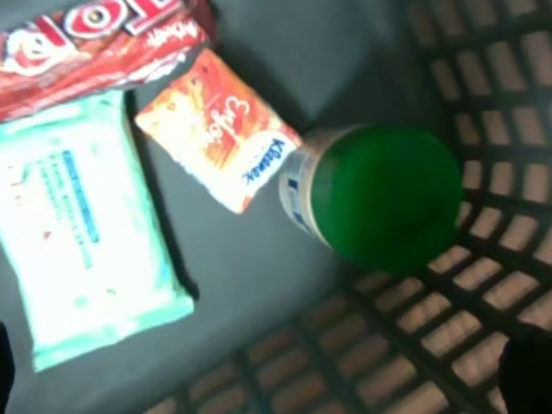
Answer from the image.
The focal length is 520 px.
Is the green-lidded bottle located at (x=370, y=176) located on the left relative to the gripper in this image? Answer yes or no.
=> no
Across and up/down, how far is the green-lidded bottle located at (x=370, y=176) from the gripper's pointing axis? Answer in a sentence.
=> Move 2.1 in to the right and 1.2 in down.
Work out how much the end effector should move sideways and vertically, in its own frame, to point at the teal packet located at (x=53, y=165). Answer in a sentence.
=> The alignment correction needed for the teal packet located at (x=53, y=165) in the end effector's frame is 3.9 in to the left and 1.6 in down.
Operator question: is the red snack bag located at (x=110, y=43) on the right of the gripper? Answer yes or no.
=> no
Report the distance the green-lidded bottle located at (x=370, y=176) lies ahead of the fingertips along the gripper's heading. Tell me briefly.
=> Approx. 5.1 in.
